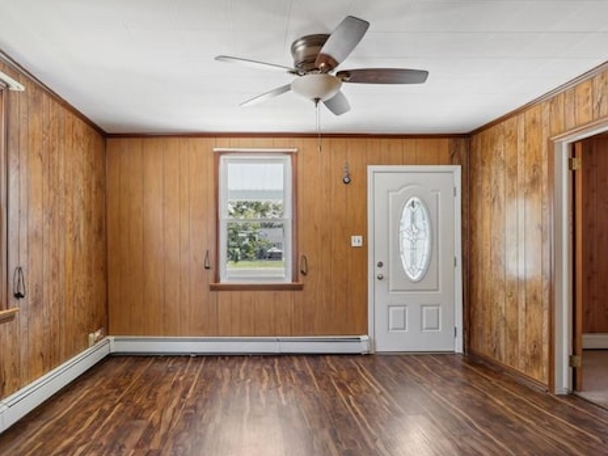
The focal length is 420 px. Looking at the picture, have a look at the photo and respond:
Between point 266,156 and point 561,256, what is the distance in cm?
299

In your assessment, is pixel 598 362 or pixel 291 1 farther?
pixel 598 362

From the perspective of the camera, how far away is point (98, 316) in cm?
429

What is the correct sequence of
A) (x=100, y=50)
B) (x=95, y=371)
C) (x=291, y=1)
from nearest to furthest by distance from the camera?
(x=291, y=1) < (x=100, y=50) < (x=95, y=371)

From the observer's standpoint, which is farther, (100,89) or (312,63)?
(100,89)

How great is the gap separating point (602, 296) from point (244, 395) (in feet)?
15.0

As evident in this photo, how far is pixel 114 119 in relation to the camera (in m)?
4.10

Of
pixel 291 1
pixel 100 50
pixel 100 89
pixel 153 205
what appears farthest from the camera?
pixel 153 205

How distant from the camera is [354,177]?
16.1 ft

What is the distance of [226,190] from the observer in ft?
15.7

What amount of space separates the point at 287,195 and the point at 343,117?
112cm

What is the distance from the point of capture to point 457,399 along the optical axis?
11.2 feet

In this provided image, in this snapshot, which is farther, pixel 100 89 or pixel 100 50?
pixel 100 89

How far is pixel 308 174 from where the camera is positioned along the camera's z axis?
4.84 metres

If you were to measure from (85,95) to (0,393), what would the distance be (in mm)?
2392

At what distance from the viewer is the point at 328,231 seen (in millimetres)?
4837

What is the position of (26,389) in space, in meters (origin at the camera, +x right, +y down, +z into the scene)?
(-2.03, 1.18, 2.81)

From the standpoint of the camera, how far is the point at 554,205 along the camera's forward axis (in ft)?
12.1

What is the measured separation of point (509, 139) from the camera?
4.30m

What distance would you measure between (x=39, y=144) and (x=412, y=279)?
397 centimetres

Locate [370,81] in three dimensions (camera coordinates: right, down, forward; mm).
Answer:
(404, -916, 2723)

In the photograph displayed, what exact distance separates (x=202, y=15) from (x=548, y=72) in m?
2.55

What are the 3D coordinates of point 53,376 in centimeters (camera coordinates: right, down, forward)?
(-206, 122, 318)
